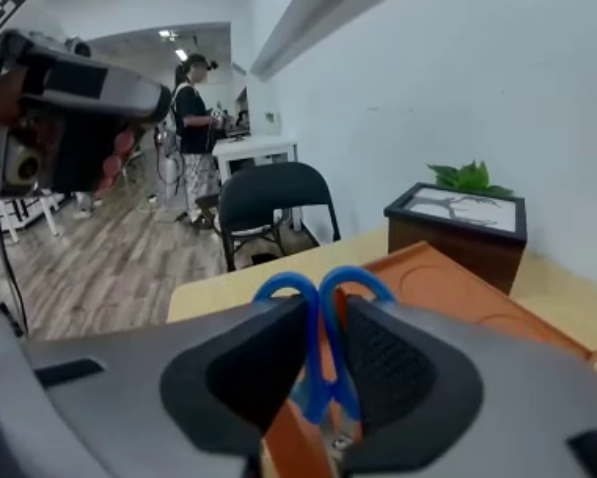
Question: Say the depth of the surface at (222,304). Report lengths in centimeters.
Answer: 40

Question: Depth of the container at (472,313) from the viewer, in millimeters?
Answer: 216

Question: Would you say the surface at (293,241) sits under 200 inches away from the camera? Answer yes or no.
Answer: yes

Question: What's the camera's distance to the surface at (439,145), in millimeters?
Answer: 495

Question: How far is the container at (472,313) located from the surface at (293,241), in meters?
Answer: 1.83

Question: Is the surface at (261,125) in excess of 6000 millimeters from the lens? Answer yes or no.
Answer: no

